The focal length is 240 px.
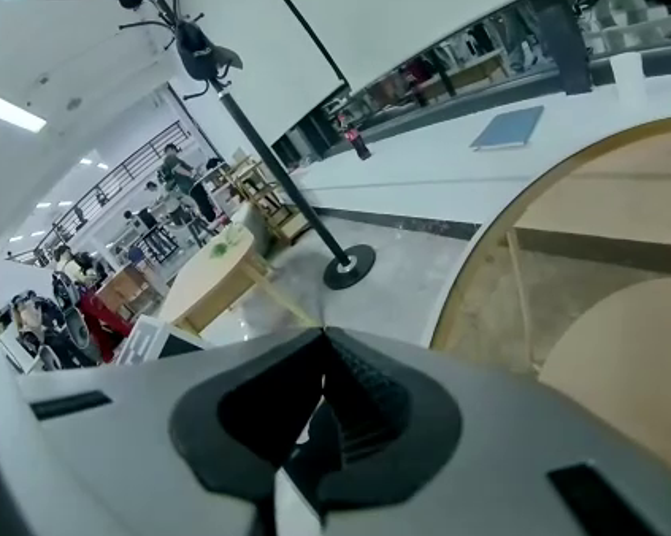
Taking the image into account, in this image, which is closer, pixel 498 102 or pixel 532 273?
pixel 532 273

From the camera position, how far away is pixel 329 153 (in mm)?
1721

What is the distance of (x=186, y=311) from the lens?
0.678 meters

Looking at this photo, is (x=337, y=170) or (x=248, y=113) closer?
(x=337, y=170)

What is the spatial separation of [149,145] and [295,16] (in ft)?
14.156

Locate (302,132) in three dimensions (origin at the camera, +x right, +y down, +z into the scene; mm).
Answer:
(-262, -1052, 1659)

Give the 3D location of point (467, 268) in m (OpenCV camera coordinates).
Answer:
(0.142, 0.005, 0.245)

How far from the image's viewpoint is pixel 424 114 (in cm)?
86.6

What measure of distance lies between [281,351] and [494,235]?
10.84 inches

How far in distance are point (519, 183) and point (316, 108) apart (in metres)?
1.195

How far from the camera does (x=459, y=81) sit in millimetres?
1319

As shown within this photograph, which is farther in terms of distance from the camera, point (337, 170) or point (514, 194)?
point (337, 170)

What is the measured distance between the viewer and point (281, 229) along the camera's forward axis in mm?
1933

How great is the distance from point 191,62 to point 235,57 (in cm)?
19.4

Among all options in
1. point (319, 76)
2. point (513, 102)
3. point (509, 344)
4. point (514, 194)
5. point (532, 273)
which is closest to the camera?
point (509, 344)

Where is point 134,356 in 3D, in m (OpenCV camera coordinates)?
(-0.149, 0.074, 0.149)

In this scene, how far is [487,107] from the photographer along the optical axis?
24.89 inches

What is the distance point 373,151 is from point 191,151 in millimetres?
4155

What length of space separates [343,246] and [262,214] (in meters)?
1.052

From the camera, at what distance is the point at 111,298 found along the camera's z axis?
2.971 meters

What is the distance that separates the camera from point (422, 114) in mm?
875

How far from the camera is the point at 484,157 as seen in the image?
52.1cm

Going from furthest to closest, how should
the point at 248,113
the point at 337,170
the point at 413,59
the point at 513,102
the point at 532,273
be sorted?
the point at 248,113 → the point at 337,170 → the point at 413,59 → the point at 513,102 → the point at 532,273
